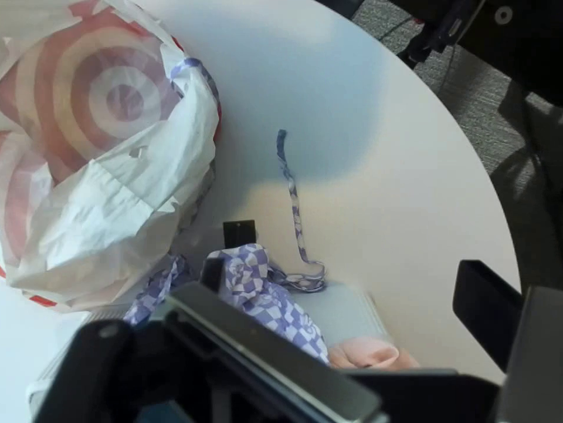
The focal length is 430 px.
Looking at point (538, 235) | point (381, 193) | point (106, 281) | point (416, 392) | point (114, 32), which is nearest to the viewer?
point (416, 392)

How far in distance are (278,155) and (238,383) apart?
0.454 meters

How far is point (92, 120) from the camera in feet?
1.597

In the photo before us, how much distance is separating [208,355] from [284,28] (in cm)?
47.6

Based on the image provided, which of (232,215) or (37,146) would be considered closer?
(37,146)

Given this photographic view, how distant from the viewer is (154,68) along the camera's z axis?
18.83 inches

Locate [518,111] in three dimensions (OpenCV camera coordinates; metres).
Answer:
(0.705, -0.299, 1.324)

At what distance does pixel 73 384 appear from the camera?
81mm

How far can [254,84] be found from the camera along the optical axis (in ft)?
1.687

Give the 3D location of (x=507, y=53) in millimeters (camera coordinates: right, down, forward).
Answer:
(268, -188, 527)

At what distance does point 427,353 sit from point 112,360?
1.837ft

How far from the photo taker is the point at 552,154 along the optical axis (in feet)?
4.407

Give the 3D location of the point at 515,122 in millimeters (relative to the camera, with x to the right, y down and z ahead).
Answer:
(702, -267, 1329)

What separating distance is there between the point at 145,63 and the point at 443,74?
3.457 ft

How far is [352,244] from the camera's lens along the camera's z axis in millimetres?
550

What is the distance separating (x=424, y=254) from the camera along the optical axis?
1.821 ft

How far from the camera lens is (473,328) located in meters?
0.152

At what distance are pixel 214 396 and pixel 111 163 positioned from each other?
1.166 ft

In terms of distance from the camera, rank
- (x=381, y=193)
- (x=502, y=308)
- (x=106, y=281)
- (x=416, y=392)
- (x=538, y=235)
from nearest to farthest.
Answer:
(x=416, y=392)
(x=502, y=308)
(x=106, y=281)
(x=381, y=193)
(x=538, y=235)

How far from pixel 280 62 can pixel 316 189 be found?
6.20 inches

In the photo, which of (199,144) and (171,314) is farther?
(199,144)

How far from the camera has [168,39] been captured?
41.5 centimetres
